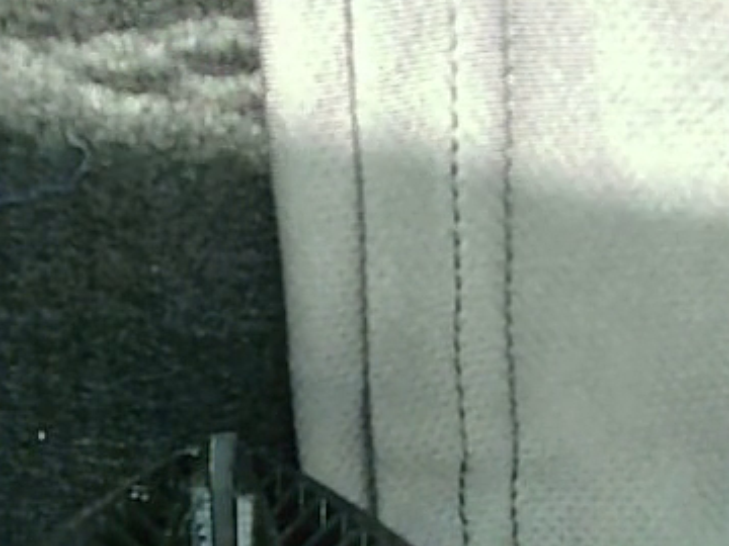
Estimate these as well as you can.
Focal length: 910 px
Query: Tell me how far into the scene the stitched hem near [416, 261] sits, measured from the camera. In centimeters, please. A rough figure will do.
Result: 13 cm
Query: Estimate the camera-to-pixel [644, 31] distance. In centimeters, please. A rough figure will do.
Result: 13 cm
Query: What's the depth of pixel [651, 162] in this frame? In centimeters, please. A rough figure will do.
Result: 13 cm
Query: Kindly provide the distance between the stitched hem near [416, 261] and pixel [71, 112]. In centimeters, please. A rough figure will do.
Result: 5 cm
